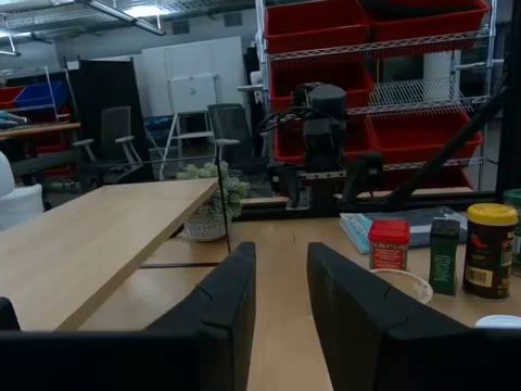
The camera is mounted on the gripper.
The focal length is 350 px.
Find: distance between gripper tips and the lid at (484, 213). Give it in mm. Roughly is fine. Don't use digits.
Three hundred seventy-eight millimetres.
